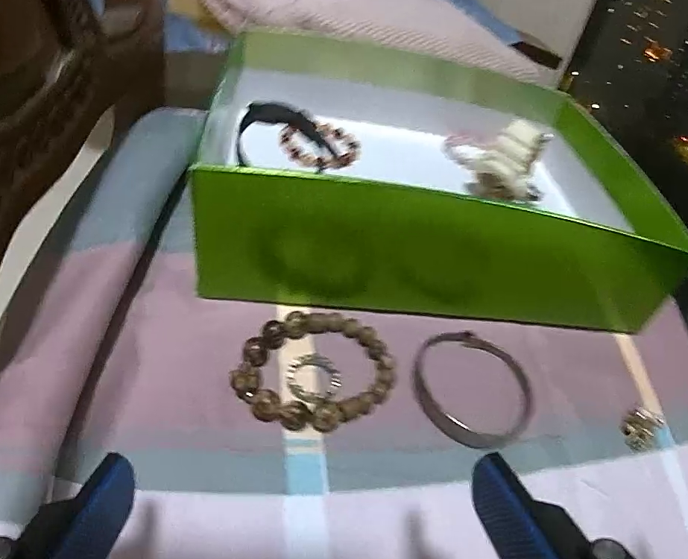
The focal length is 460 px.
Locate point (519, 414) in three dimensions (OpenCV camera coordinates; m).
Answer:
(0.084, 0.061, 0.198)

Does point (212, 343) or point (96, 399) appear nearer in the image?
point (96, 399)

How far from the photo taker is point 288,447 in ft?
0.538

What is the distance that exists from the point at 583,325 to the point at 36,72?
0.300 m

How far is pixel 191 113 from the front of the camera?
0.291m

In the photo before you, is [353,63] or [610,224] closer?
[610,224]

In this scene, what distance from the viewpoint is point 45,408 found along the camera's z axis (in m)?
0.122

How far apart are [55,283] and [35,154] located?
56 millimetres

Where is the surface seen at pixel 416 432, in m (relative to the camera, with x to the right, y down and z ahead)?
(0.031, 0.062, 0.181)

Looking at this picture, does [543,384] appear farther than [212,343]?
Yes

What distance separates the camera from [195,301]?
7.94 inches

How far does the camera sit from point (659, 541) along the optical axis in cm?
16.0

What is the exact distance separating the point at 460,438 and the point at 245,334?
4.07 inches

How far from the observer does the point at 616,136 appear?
0.939 metres

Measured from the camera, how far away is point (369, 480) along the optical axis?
0.531 feet

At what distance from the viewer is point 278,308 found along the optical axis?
0.211 metres

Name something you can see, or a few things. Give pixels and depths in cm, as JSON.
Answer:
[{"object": "green box", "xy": [414, 261], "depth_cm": 19.8}]

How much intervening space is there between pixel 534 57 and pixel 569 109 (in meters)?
0.626
